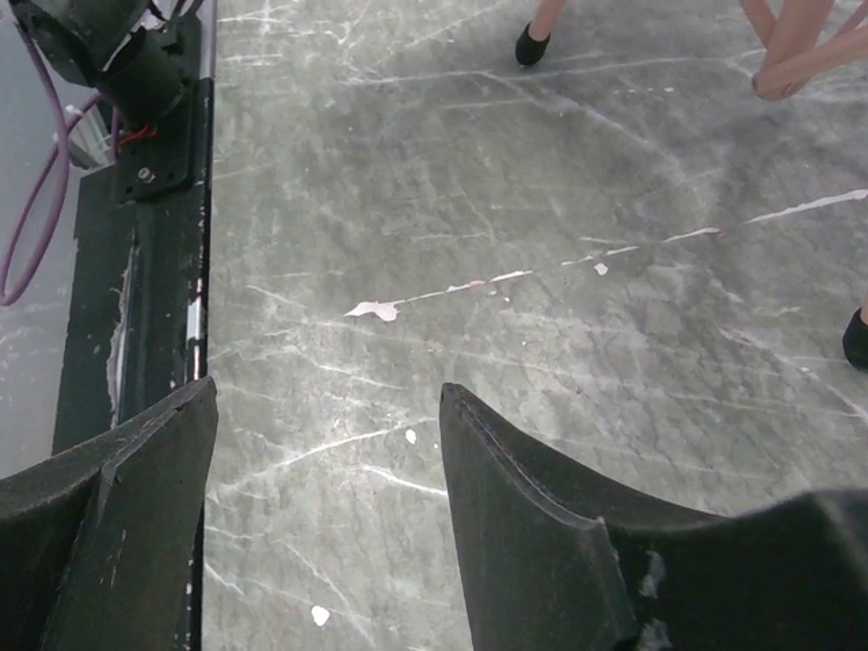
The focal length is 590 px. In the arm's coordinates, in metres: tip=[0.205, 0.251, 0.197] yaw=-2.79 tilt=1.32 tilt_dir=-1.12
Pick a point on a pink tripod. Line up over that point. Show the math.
Pink tripod: pixel (798, 57)
Going straight down, the gripper lands at: (459, 499)
Error right in the image: about 0.178 m
Error up in the image: about 0.172 m
Image right, in the arm's axes = (cos(yaw), sin(yaw)) = (cos(-2.79), sin(-2.79)) = (-0.939, -0.344)
Image up, in the arm's axes = (-sin(yaw), cos(yaw)) = (0.344, -0.939)
Move = error right * image right + error up * image up = 0.178 * (-0.939, -0.344) + 0.172 * (0.344, -0.939) = (-0.108, -0.223) m
Target = tip + move = (0.205, 0.251) + (-0.108, -0.223) = (0.097, 0.028) m
Distance to move = sqrt((-0.108)^2 + (-0.223)^2) = 0.248 m
Lined up to begin with (within 0.02 m)? 0.248 >= 0.02, so no
